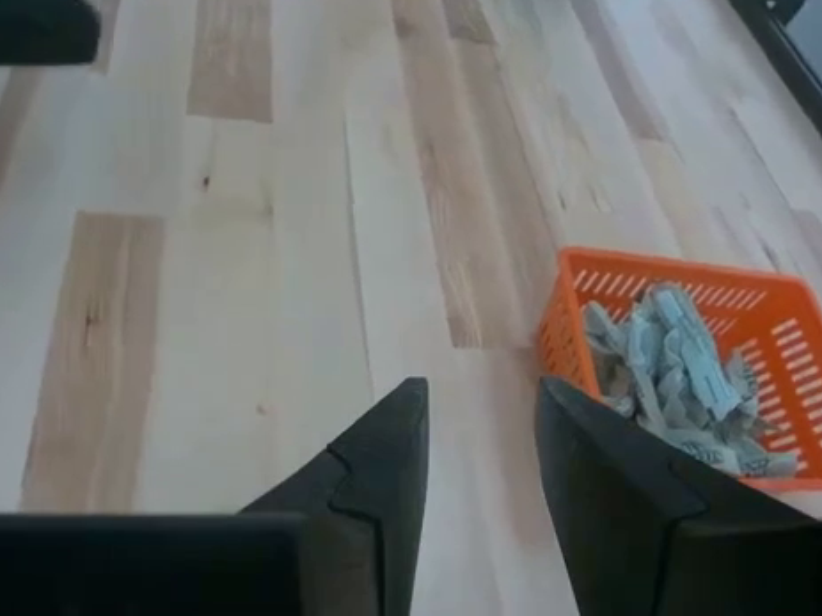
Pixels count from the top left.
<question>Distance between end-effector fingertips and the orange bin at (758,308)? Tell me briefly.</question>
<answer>roughly 10.7 inches</answer>
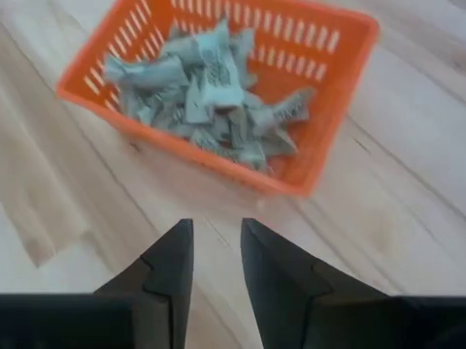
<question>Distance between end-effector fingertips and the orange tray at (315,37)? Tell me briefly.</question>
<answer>roughly 5.9 inches</answer>
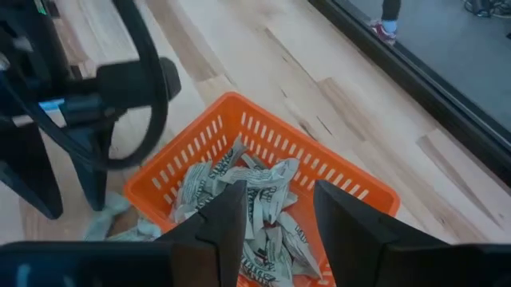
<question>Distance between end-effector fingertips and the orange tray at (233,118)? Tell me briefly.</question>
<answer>roughly 4.9 inches</answer>
